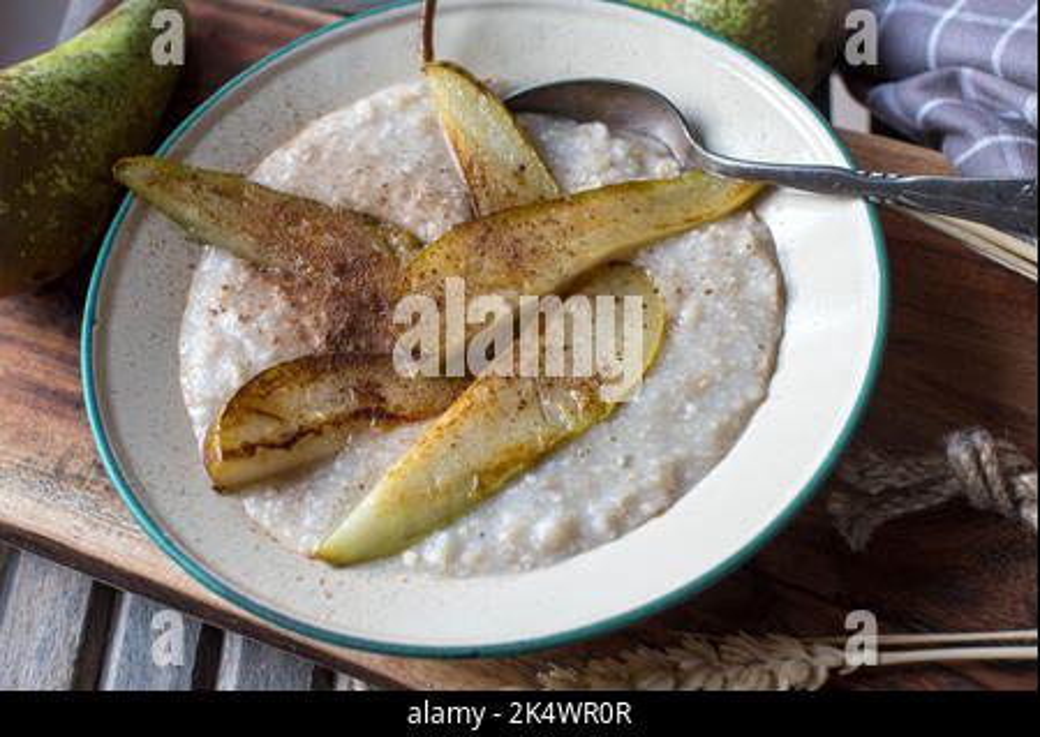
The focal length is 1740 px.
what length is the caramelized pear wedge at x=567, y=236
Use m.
~0.105 metres
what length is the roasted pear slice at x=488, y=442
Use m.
~0.114 metres
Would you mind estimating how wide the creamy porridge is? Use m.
~0.162 metres
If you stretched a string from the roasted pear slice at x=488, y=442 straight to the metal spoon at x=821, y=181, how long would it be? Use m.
~0.121 metres
